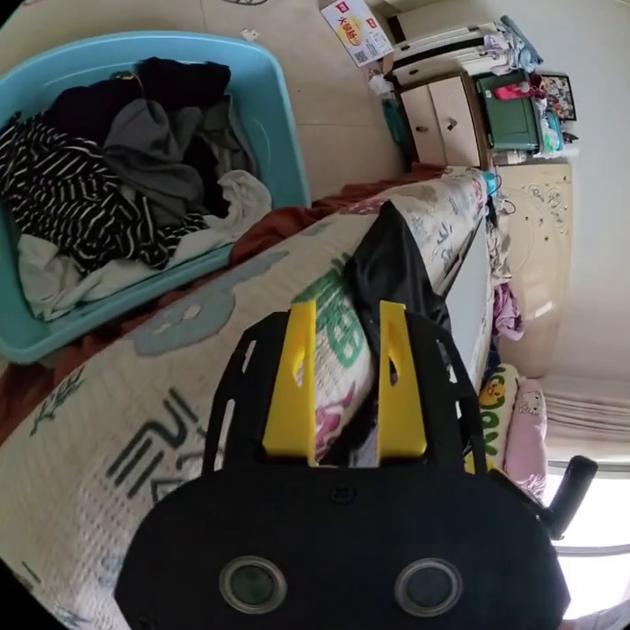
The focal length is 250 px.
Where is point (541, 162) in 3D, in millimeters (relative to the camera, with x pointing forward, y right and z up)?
(979, 1486, 1010)

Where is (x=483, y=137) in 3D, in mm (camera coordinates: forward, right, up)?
(913, 894, 968)

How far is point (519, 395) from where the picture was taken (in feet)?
4.147

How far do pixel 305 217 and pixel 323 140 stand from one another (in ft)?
2.149

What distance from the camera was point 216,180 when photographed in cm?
45.2

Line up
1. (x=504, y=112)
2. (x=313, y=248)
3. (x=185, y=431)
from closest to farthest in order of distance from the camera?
(x=185, y=431) < (x=313, y=248) < (x=504, y=112)

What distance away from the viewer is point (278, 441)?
2.62 inches

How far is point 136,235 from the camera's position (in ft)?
0.995

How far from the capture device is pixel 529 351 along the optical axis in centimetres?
166.2

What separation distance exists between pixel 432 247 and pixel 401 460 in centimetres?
46.3

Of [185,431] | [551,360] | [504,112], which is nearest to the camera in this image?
[185,431]

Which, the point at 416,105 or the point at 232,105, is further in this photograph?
the point at 416,105

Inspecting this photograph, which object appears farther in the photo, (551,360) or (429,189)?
(551,360)

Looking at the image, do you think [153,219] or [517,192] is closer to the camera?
[153,219]

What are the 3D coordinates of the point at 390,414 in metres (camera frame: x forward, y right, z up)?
(0.070, 0.022, -0.031)

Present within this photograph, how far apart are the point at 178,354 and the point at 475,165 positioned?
4.816 ft

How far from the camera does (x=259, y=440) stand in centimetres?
6.7

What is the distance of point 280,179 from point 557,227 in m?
1.921

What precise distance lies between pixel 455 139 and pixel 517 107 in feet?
1.570

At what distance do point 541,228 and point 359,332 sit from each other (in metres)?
1.902

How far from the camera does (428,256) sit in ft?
1.376

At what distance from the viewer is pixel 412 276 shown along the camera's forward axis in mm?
307

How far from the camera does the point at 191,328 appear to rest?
0.571ft
